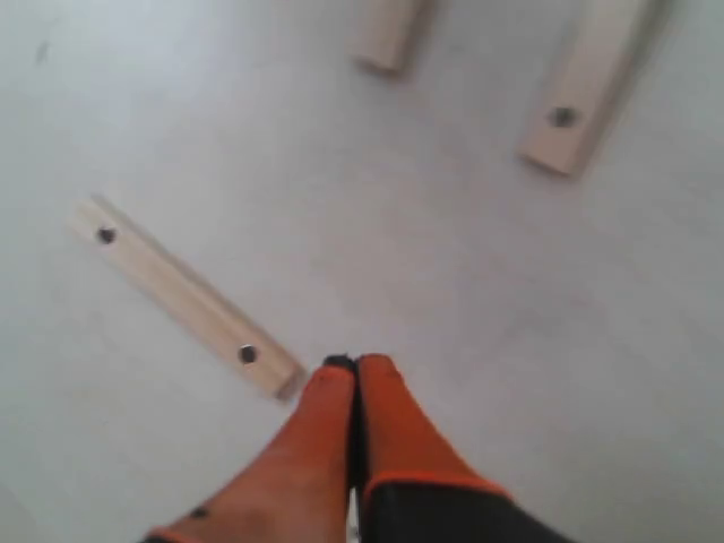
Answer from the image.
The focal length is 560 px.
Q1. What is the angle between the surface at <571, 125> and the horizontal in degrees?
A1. 23

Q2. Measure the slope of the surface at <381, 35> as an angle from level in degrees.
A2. 0

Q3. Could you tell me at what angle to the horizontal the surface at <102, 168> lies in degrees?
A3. 0

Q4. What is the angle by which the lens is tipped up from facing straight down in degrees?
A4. 10

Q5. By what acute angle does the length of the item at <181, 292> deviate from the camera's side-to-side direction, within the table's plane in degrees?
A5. 37

